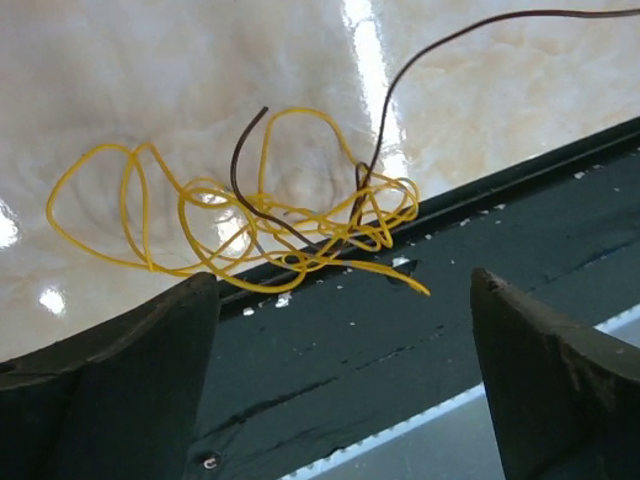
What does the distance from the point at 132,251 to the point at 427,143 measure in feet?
0.49

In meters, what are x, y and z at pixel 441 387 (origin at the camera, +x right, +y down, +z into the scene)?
(0.075, 0.091, 0.298)

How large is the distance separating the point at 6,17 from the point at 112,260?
0.10 metres

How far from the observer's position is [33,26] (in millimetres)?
175

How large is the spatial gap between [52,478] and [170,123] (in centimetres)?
15.6

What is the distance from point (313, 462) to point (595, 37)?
0.935 ft

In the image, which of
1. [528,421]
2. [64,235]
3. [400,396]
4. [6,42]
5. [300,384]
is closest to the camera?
[528,421]

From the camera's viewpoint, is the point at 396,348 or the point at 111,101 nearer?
the point at 111,101

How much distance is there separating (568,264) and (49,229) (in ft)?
0.92

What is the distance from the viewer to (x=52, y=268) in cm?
21.1

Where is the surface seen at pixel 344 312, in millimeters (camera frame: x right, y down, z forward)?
(13, 38, 259)

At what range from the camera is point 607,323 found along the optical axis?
323mm

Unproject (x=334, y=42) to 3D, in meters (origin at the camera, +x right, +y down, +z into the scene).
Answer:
(0.006, -0.086, 0.206)

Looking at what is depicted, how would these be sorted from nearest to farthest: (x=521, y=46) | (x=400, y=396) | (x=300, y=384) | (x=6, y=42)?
(x=6, y=42) → (x=521, y=46) → (x=300, y=384) → (x=400, y=396)

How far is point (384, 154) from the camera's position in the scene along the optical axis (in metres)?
0.23

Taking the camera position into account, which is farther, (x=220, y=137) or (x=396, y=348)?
(x=396, y=348)

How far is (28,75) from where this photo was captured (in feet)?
0.59

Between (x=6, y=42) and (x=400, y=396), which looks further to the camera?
(x=400, y=396)

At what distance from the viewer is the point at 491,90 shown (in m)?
0.24

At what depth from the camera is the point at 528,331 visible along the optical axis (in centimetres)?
9.9

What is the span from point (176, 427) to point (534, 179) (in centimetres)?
23.1

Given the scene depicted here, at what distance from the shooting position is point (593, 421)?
74 millimetres

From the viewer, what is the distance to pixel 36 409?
65 mm
